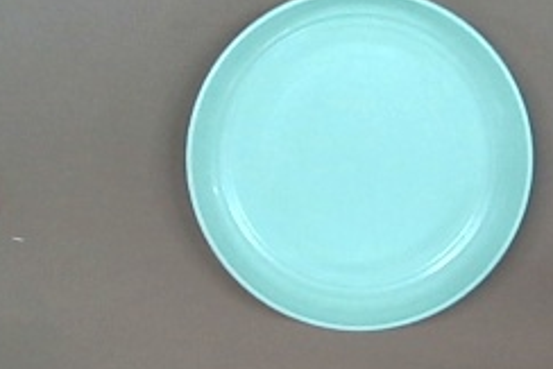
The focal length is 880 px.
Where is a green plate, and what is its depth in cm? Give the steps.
Pixel: (361, 159)
Edges: (186, 159), (533, 159)
Apparent span = 533 - 186 = 347 px
Physical span ≈ 19.9 cm
Depth = focal length * physical span / apparent span = 880 * 19.9 / 347 = 50.5 cm
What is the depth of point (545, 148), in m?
0.526
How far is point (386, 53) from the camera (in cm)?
50.6
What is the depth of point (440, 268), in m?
0.532
